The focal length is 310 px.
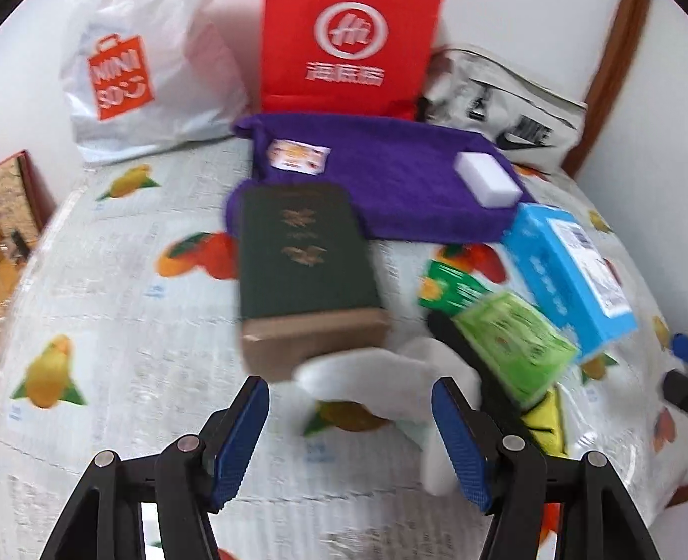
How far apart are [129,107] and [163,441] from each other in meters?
0.341

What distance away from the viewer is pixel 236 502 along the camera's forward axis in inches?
5.23

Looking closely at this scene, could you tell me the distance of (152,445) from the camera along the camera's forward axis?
0.142 m

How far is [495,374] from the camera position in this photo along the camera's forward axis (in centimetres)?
16.1

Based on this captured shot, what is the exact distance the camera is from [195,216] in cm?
26.5

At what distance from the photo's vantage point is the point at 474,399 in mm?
141

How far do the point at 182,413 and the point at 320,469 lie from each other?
0.092m

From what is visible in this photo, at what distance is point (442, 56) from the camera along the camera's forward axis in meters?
0.371

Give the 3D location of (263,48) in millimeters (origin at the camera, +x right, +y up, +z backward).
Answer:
(-105, 302, -308)

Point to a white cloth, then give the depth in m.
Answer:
(381, 371), 0.139 m

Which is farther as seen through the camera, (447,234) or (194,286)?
(447,234)

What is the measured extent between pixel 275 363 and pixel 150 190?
26.3 centimetres

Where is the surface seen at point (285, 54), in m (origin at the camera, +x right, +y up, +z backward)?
(-0.077, 0.295, -0.319)

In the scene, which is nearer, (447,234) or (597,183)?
(447,234)

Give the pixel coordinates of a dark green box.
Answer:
(301, 255)

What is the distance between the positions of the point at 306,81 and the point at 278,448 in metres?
0.415

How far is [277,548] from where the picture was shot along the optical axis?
0.119 m

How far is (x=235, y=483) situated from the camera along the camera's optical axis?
0.069m

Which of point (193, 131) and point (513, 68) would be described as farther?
point (513, 68)
